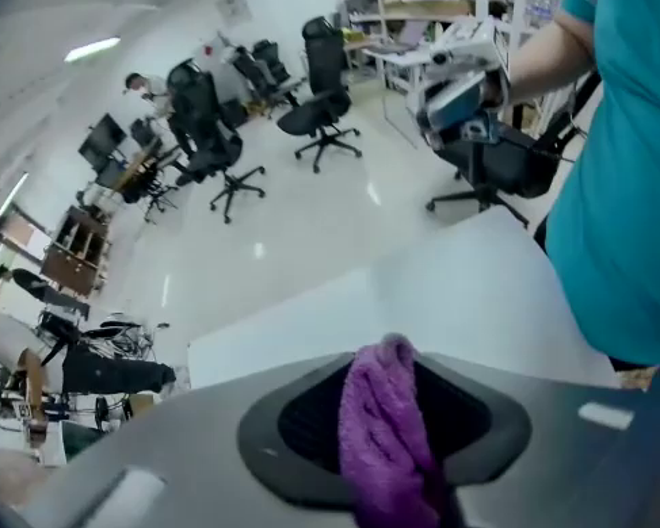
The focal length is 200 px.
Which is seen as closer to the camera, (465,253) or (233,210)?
(465,253)

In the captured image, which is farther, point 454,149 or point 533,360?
point 454,149

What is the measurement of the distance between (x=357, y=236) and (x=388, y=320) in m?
1.034

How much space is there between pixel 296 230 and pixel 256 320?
3.787 ft

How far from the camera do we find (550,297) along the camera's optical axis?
23.2cm

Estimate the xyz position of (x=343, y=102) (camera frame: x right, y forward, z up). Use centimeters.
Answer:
(5.4, 134.1, 125.6)

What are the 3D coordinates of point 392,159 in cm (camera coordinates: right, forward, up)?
(49.8, 154.2, 89.1)

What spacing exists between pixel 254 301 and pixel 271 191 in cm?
101.0

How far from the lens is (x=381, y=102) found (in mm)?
2049

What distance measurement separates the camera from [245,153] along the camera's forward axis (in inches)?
93.92

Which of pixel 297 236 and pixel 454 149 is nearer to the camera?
pixel 454 149

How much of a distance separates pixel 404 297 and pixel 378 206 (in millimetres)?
1157

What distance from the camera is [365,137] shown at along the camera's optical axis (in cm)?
179.2

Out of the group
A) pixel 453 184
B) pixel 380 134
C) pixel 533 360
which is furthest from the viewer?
pixel 380 134

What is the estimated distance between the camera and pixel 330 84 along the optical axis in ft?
4.131

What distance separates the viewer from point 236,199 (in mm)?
1944

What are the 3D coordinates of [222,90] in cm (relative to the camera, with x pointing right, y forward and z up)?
(-201.6, 282.1, 295.5)

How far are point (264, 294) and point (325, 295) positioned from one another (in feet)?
3.496

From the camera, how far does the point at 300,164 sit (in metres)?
1.881

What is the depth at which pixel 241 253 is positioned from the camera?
158.5 cm

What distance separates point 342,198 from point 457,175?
912 mm

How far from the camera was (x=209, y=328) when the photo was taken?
54.72 inches

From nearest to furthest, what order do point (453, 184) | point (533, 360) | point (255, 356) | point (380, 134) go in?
point (533, 360) < point (255, 356) < point (453, 184) < point (380, 134)
